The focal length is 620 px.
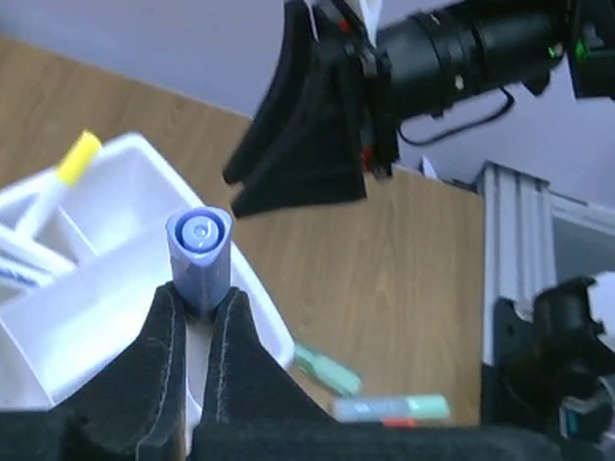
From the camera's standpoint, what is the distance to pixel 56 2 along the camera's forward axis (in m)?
0.777

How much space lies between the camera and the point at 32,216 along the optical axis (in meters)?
0.340

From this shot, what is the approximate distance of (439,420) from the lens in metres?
0.618

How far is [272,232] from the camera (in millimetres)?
710

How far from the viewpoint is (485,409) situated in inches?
25.63

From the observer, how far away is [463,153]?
0.865 meters

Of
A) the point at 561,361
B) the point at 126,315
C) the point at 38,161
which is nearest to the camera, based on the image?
the point at 126,315

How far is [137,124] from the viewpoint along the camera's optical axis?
2.454 feet

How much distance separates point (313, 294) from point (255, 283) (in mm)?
316

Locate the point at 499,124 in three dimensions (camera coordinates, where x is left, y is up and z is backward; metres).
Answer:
(-0.243, 0.135, -0.823)

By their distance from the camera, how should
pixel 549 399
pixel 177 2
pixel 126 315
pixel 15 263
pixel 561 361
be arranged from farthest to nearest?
pixel 177 2 > pixel 549 399 > pixel 561 361 > pixel 126 315 > pixel 15 263

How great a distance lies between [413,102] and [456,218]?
475mm

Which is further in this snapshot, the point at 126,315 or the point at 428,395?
the point at 428,395

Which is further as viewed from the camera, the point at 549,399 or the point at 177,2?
the point at 177,2

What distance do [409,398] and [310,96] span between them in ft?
1.251

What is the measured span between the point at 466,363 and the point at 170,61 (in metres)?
0.529

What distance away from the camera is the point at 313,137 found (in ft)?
1.148

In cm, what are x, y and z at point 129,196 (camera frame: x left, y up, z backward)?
(12.0, 2.3, -40.9)

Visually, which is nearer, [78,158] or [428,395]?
[78,158]

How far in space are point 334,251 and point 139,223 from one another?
0.338 meters

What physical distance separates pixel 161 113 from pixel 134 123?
39 millimetres

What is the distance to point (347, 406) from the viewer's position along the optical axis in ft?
1.962

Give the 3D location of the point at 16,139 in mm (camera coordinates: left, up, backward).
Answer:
(334, 106, -682)
